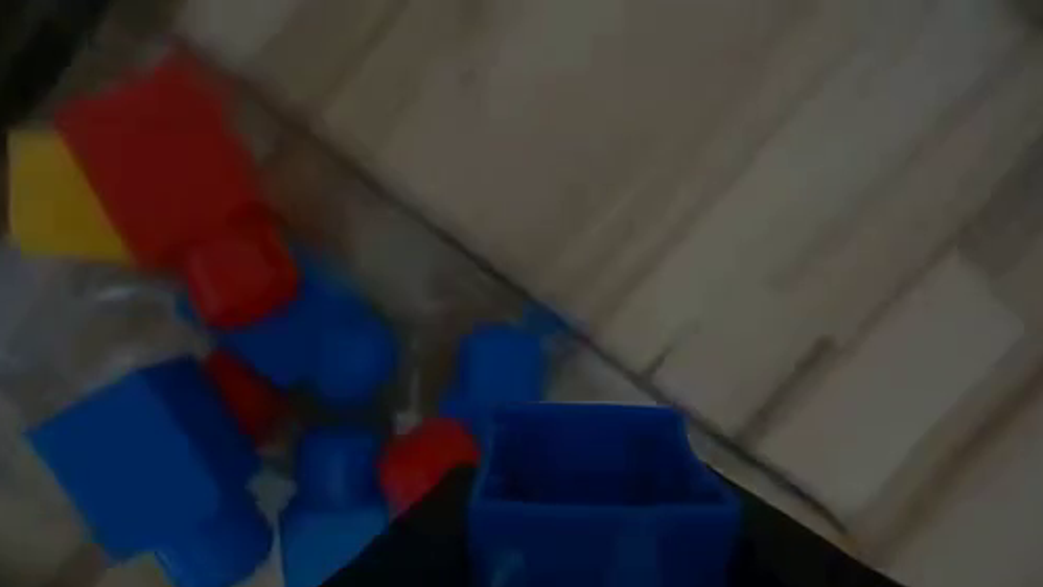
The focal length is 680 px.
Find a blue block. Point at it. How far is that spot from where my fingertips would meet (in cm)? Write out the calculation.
Where the fingertips would meet: pixel (590, 501), depth ≈ 11.0 cm
Blue block: pixel (149, 456), depth ≈ 16.2 cm
Ahead = object depth - fingertip depth = 16.2 - 11.0 = 5.2 cm
Right of the fingertips ≈ -10.1 cm
Down from the fingertips ≈ -0.1 cm
Straight-line distance = sqrt(ahead^2 + right^2 + down^2) = sqrt(5.2^2 + (-10.1)^2 + (-0.1)^2) = 11.4 cm
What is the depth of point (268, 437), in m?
0.213
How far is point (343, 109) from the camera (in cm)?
21.4
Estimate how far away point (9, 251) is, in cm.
21.6
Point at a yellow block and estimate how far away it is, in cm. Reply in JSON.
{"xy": [55, 212], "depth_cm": 17.8}
